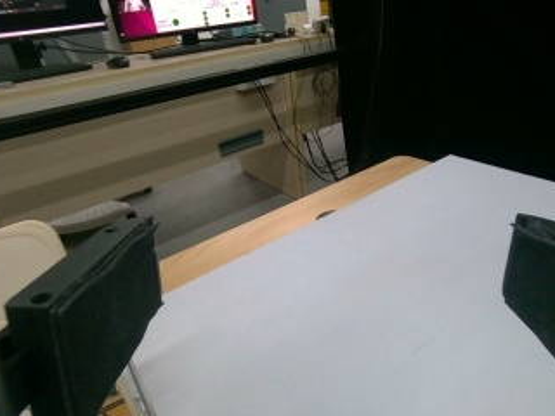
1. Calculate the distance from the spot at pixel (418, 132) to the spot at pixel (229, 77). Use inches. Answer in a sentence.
The vector from the spot at pixel (418, 132) to the spot at pixel (229, 77) has a length of 33.3 inches.
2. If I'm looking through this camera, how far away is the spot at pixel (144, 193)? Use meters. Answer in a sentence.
The spot at pixel (144, 193) appears at a camera distance of 2.220 meters.
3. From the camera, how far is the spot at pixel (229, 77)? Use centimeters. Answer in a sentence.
The spot at pixel (229, 77) has a depth from the camera of 111.1 centimeters.
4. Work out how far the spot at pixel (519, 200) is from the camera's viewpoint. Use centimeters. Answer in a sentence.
The spot at pixel (519, 200) lies at roughly 46.6 centimeters from the camera.
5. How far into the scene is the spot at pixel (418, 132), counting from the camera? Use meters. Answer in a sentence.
The spot at pixel (418, 132) lies at roughly 1.538 meters from the camera.
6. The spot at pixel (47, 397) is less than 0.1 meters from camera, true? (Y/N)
Y
